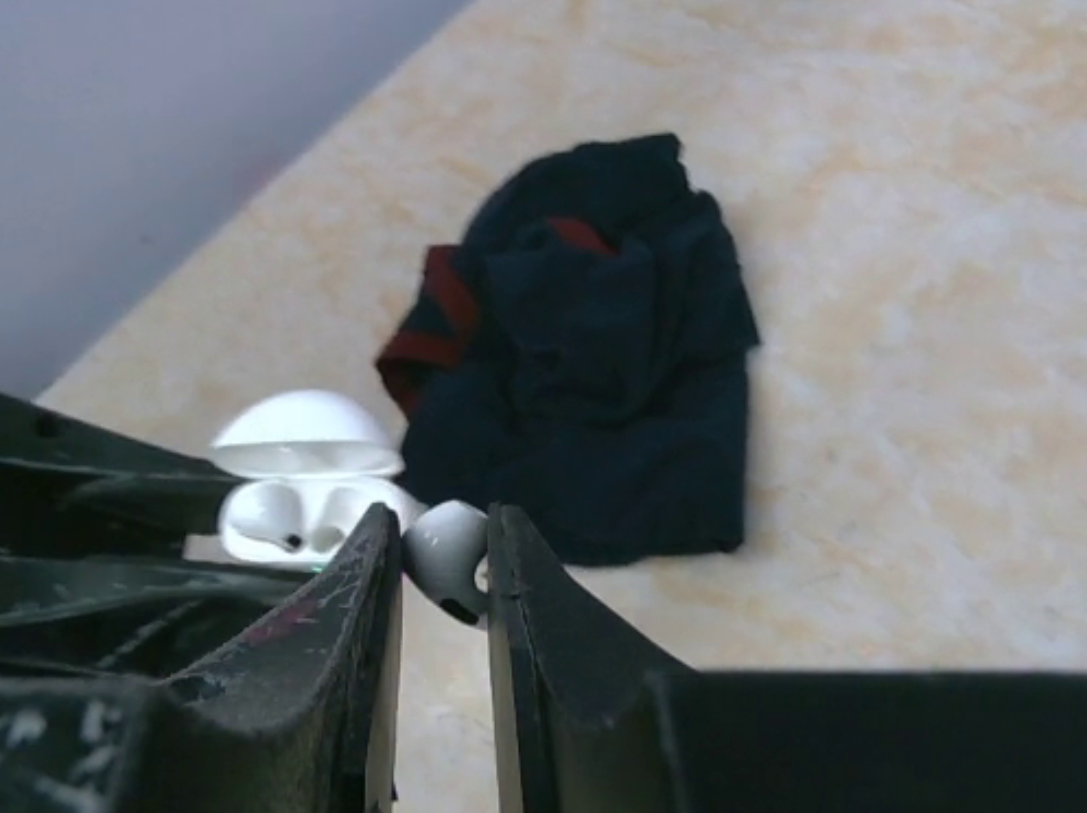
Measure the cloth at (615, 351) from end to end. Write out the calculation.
Actual size ≈ 20.9 cm
Endpoints: (383, 381), (756, 334)
Size in pixels = √((756 − 383)² + (381 − 334)²) = 376 px
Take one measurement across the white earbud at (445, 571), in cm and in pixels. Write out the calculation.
Actual size ≈ 1.8 cm
Endpoints: (445, 503), (445, 610)
Size in pixels = 610 − 503 = 107 px
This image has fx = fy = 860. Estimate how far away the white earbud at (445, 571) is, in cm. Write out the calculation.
Distance = focal length × actual size / size in pixels = 860 × 1.8 / 107 = 14.5 cm
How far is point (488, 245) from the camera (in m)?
0.46
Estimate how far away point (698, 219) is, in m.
0.44
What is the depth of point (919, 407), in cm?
38.8
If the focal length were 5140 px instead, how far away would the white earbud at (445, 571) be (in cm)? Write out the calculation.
Distance = focal length × actual size / size in pixels = 5140 × 1.8 / 107 = 86.5 cm
